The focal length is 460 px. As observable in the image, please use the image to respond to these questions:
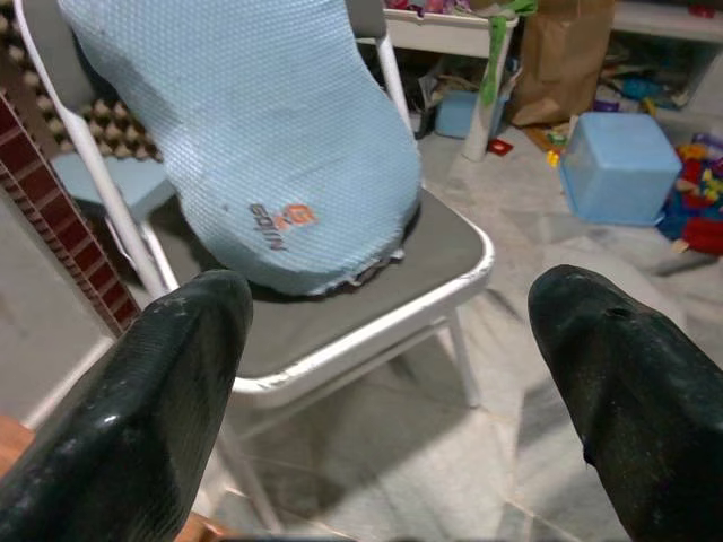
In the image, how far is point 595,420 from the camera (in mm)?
79

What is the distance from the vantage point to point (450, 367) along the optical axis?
942mm

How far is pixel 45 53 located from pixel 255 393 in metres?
0.407

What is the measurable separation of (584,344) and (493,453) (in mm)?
832

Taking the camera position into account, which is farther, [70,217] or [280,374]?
[70,217]

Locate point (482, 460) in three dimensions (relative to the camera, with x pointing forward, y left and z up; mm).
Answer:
(816, -215, -339)

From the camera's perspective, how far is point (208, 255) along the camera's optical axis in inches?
22.95

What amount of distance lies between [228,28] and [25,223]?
432 mm

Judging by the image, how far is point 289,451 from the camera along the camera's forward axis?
0.835 m

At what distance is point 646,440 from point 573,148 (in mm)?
1443

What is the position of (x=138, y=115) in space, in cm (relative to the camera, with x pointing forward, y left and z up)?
(48.2, 23.5, 16.2)

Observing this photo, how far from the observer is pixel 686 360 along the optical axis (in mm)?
64

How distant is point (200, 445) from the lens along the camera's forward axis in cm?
7.7

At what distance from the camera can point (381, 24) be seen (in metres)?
0.648

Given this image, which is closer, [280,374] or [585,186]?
[280,374]

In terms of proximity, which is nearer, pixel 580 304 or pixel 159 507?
pixel 159 507

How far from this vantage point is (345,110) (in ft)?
1.863
